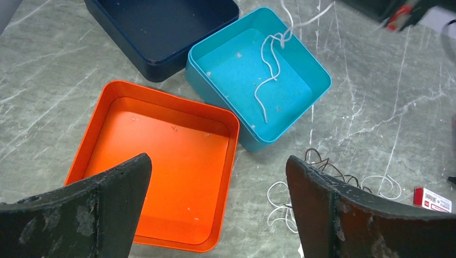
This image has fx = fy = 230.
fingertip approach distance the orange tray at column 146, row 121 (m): 0.15
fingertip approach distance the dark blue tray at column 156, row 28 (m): 0.30
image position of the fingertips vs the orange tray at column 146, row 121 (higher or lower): lower
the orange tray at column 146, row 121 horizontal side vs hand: left
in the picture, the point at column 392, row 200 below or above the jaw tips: below
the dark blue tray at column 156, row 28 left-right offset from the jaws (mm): left: 118
